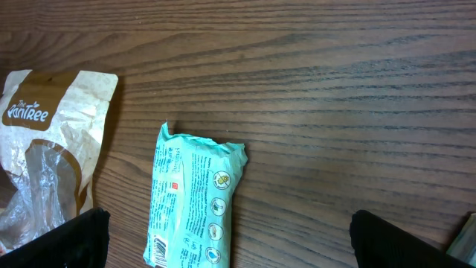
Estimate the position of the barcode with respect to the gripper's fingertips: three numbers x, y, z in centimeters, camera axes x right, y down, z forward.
[-6.1, 5.5, 9.8]
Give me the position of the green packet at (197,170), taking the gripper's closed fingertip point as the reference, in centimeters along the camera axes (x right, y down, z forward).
[-2.8, -0.8, 8.0]
